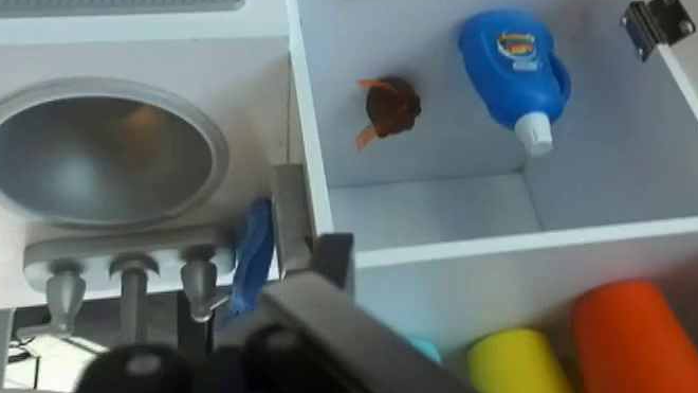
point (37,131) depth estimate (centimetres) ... 52.2
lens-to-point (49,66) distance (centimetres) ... 47.2
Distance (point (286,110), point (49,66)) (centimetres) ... 14.8
